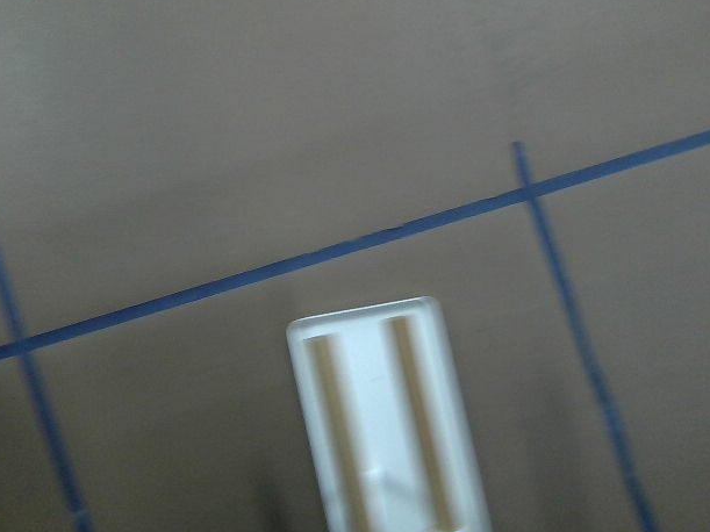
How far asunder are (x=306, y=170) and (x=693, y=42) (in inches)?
11.71

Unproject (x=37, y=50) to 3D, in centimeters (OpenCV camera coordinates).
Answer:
(-24.3, -16.5, 41.4)

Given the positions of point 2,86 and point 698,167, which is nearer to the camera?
point 698,167

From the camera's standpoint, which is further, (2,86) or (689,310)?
(2,86)

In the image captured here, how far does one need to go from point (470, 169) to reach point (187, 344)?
246mm

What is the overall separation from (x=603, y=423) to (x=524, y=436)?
5.7 cm

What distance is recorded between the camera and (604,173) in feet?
1.286

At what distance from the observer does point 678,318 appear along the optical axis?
38.7 cm

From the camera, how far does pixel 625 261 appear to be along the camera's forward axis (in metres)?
0.390

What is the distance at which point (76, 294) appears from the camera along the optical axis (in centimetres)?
41.0

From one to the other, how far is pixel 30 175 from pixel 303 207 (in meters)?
0.210

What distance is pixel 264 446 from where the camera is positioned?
40.1 cm

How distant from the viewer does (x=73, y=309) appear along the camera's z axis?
1.344ft

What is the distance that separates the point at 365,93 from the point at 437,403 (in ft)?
0.769

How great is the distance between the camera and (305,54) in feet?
1.324

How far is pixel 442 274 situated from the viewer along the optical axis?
396 mm

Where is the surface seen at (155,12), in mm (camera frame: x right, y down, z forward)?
(-151, -192, 410)

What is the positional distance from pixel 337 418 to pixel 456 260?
5.70 inches

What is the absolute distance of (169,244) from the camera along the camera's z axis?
1.334ft

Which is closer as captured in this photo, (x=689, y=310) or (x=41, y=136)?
(x=689, y=310)

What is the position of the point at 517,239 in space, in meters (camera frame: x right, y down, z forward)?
(0.119, -0.019, 0.394)
